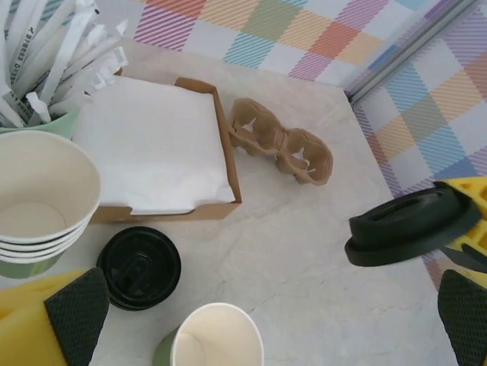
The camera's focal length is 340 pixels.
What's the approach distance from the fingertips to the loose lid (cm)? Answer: 22.2 cm
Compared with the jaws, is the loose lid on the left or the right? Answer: left
